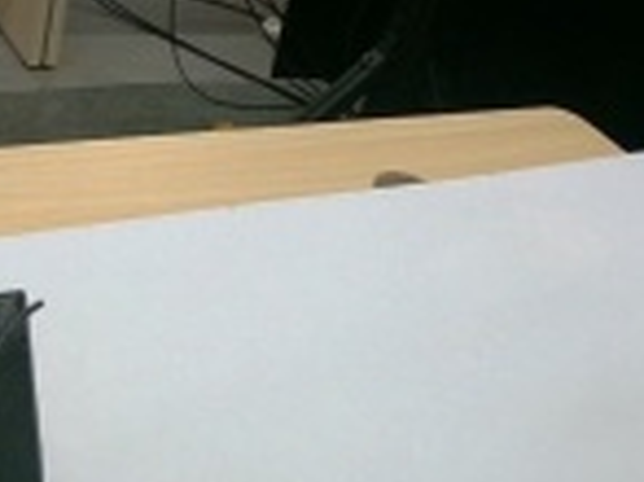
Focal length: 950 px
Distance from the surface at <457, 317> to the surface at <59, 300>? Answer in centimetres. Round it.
about 20 cm
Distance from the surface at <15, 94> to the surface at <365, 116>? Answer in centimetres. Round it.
about 67 cm
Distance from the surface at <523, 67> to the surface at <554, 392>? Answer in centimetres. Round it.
about 116 cm
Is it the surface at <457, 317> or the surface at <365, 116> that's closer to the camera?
the surface at <457, 317>
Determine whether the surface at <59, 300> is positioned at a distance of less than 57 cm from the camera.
yes
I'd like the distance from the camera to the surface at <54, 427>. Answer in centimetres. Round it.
about 36 cm
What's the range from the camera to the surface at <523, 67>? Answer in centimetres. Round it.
about 156 cm
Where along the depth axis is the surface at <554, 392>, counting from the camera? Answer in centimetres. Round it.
about 47 cm
